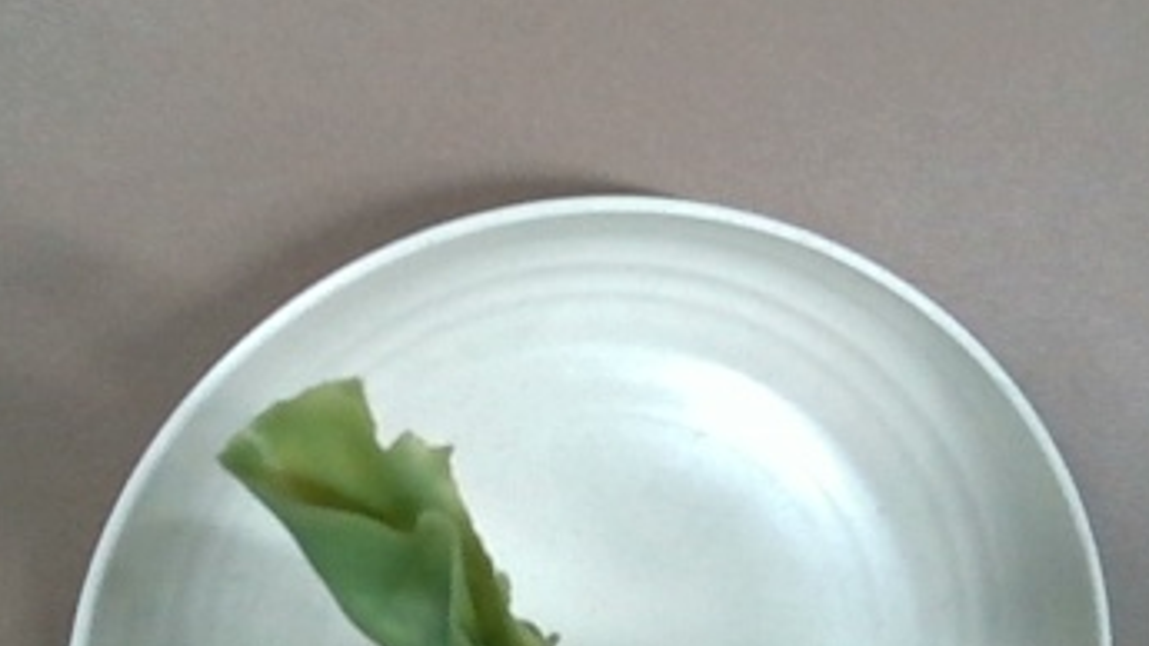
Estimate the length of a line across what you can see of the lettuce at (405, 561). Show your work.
True span ≈ 1.8 cm
Edge pixels: (345, 611), (469, 510)
Span in the image = √((469 − 345)² + (611 − 510)²) = 160 px
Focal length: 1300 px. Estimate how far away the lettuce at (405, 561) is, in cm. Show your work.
Depth = focal length × true span ÷ span in the image = 1300 × 1.8 ÷ 160 = 14.6 cm
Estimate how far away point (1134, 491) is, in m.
0.277
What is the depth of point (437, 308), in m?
0.237
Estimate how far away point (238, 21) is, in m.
0.243
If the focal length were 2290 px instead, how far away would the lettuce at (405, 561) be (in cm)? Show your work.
Depth = focal length × true span ÷ span in the image = 2290 × 1.8 ÷ 160 = 25.8 cm
